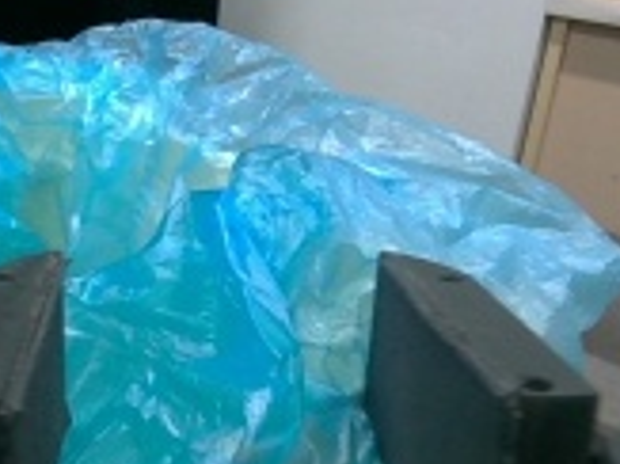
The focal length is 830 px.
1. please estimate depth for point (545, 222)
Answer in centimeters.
15.4 centimeters
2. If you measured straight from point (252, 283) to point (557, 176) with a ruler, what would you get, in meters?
1.519 meters
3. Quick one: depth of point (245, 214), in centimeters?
15.5 centimeters
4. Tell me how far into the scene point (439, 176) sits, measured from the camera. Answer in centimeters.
16.5 centimeters
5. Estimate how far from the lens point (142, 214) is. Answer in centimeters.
18.9 centimeters
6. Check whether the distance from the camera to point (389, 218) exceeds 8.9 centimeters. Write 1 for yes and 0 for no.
1
